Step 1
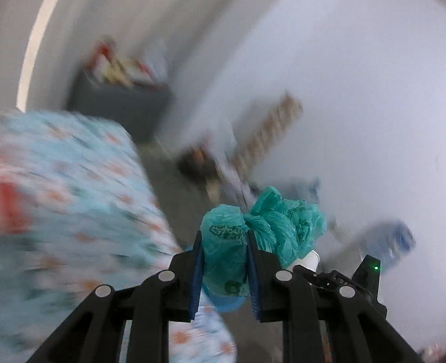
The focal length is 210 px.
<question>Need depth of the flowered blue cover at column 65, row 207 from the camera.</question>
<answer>Looks like 21.3 cm.</answer>
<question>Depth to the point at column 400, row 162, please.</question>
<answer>The camera is 113.8 cm from the point at column 400, row 162.</answer>
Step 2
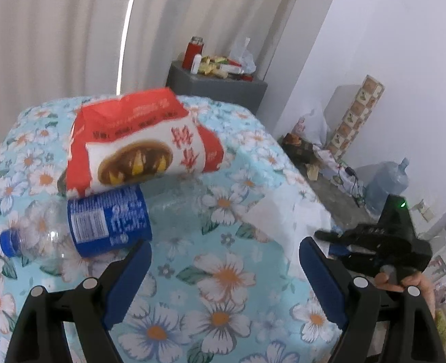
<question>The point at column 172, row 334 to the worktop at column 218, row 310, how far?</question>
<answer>Close to 5.5 cm.</answer>
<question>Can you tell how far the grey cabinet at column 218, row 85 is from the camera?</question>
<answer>The camera is 101.4 cm from the grey cabinet at column 218, row 85.</answer>
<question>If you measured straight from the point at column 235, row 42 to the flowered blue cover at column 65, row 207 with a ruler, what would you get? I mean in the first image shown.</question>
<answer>The distance is about 126.3 cm.</answer>
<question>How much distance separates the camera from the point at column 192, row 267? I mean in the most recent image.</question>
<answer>I'd estimate 21.6 cm.</answer>
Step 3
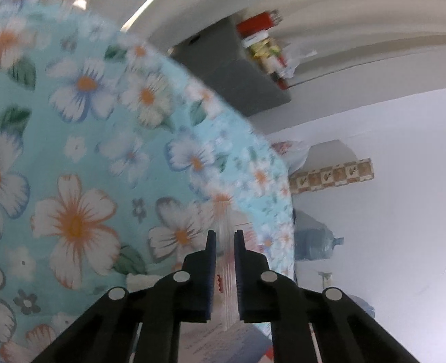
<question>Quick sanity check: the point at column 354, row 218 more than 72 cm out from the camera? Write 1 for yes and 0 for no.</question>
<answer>1</answer>
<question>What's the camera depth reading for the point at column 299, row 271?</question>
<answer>Roughly 171.2 cm.</answer>
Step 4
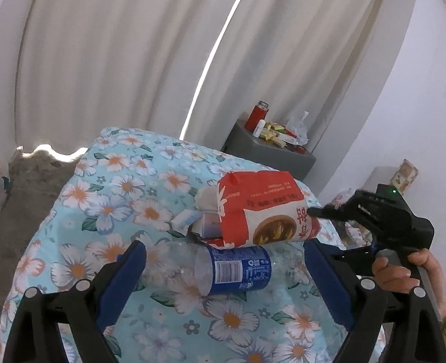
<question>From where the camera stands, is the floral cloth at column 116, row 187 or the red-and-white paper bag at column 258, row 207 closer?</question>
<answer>The red-and-white paper bag is closest.</answer>
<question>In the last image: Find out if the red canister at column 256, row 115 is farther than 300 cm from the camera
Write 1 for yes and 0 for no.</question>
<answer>0</answer>
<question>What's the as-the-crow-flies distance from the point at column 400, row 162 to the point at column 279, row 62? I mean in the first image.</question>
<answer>116.4 cm or so.</answer>
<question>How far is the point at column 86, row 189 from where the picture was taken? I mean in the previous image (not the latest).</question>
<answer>The depth is 12.7 cm.</answer>
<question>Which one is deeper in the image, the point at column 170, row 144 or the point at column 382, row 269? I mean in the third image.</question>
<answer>The point at column 382, row 269, I'd say.</answer>
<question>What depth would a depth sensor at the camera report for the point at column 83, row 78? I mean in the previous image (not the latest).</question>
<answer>I'd estimate 13.2 cm.</answer>
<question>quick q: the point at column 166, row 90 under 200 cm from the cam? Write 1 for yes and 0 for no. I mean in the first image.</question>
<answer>1</answer>
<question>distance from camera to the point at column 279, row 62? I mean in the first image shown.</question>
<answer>Approximately 129.0 cm.</answer>
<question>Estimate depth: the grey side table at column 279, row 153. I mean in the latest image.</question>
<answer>It's 116.1 cm away.</answer>
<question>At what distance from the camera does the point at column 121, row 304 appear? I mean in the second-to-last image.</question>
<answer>It's about 6.2 cm away.</answer>
